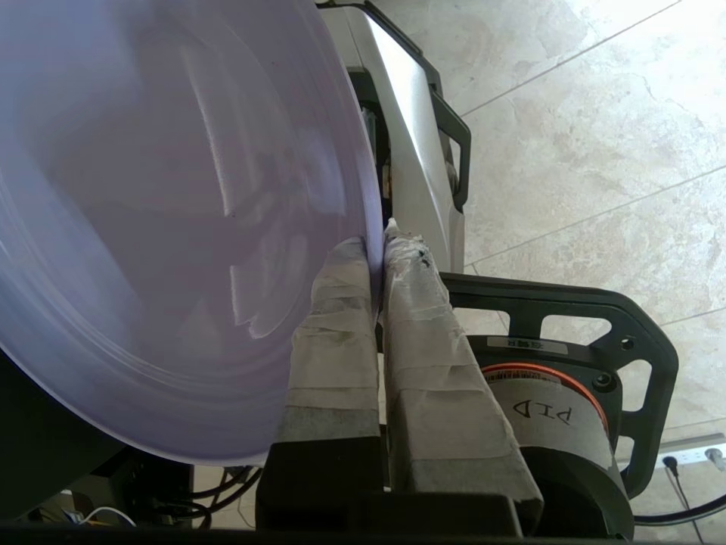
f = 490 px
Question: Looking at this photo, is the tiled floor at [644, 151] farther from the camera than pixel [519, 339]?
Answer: Yes

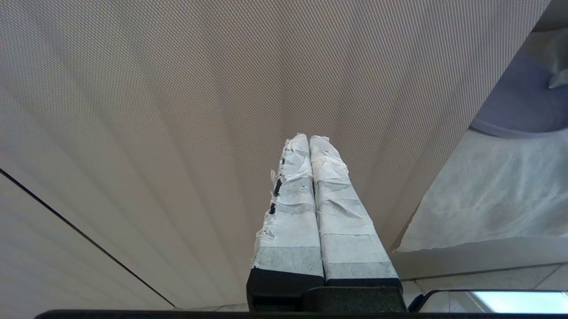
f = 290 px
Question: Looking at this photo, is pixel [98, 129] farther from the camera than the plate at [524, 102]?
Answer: No

